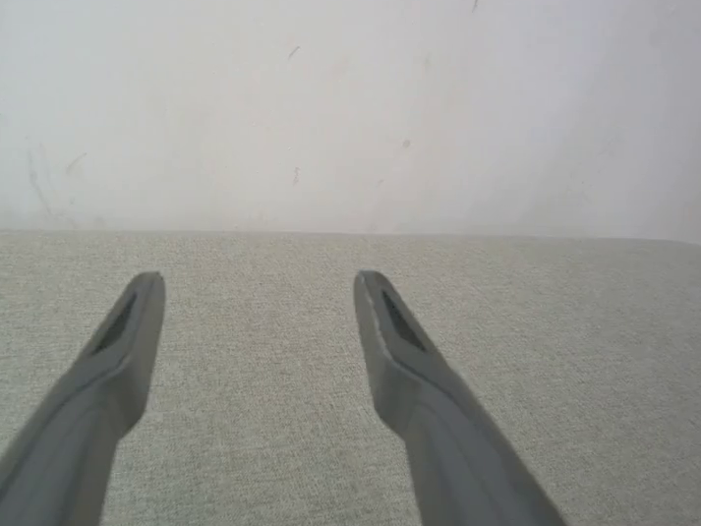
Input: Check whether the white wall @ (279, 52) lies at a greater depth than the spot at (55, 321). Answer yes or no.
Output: yes
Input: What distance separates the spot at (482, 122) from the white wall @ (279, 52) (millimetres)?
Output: 261 millimetres
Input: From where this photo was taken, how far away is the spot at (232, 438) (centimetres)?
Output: 20 centimetres
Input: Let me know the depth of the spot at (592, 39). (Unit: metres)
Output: 0.57 metres
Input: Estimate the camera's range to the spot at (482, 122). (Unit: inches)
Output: 23 inches
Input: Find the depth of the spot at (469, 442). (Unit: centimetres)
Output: 7 centimetres
